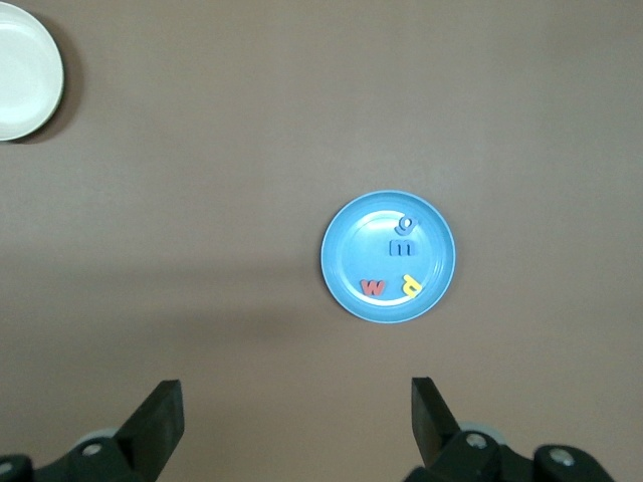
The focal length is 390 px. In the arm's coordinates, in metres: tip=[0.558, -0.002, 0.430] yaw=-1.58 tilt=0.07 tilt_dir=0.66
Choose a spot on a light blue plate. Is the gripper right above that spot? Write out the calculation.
Light blue plate: at (351, 241)
Going straight down, the gripper lands at: (325, 265)
Error right in the picture ≈ 0.039 m
Error up in the picture ≈ 0.034 m
Picture right, in the arm's axes = (cos(yaw), sin(yaw)) = (cos(-1.58), sin(-1.58)) = (-0.009, -1.000)
Picture up, in the arm's axes = (-sin(yaw), cos(yaw)) = (1.000, -0.009)
Move = error right * picture right + error up * picture up = 0.039 * (-0.009, -1.000) + 0.034 * (1.000, -0.009) = (0.034, -0.039) m
Target = tip + move = (0.558, -0.002) + (0.034, -0.039) = (0.592, -0.041) m
Length of the move = sqrt(0.034^2 + (-0.039)^2) = 0.052 m
Lined up (within 0.02 m)? 0.052 >= 0.02, so no
